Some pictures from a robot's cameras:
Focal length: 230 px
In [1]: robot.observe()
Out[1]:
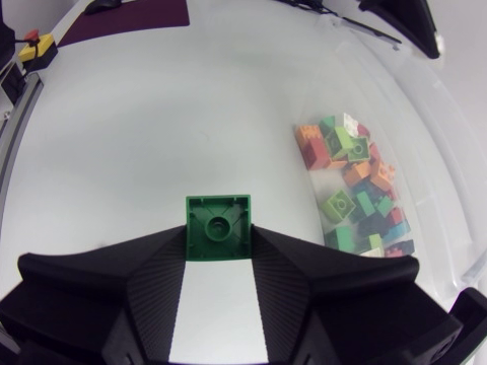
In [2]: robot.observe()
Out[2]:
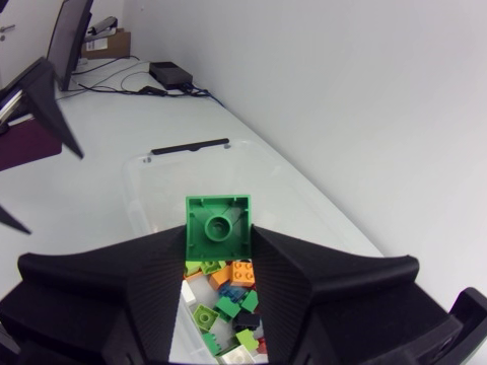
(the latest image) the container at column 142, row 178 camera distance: 25.7 cm.
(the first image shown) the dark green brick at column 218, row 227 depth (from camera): 10.8 cm.
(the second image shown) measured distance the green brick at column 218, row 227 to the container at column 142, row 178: 18.7 cm.
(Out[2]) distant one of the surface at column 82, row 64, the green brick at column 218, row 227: The surface at column 82, row 64.
